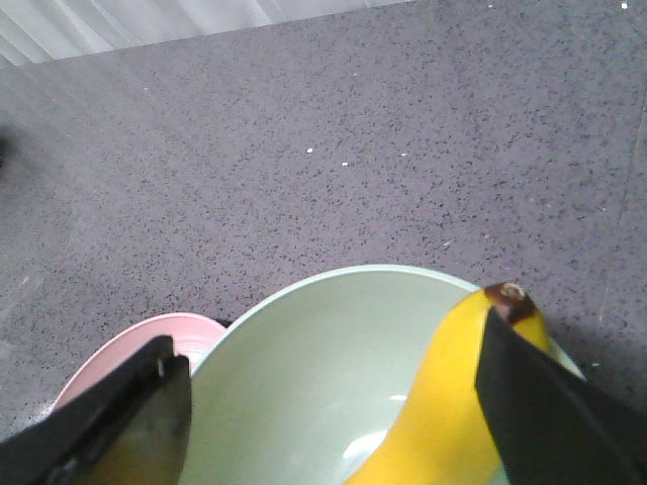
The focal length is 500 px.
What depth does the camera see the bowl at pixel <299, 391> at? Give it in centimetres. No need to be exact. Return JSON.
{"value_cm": 28}
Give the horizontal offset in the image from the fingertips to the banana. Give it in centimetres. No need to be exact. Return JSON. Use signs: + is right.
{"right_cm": 4}
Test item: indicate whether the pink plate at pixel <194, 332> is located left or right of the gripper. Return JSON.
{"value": "left"}
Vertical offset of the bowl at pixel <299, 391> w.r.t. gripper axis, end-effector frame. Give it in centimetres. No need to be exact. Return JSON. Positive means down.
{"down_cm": 11}
